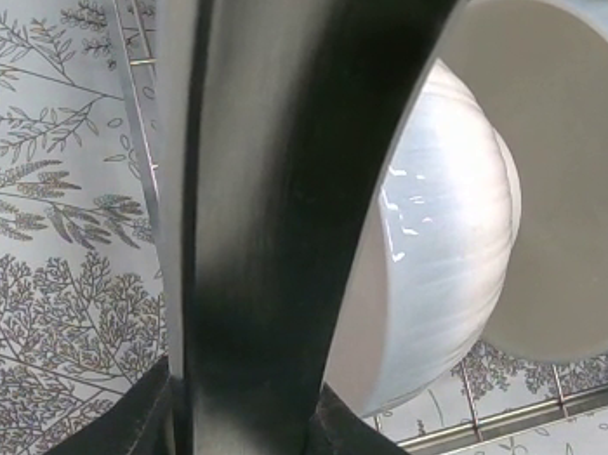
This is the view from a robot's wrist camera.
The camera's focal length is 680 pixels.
Input: Question for the scene: gripper goes 9cm ahead in its facing direction — is the rack at [129, 35] still beyond it? Reply YES or NO.
Output: YES
Input: What's the lateral misalignment of the rack at [129, 35] relative to the jaws? Answer in centimeters.
Output: left: 5.0cm
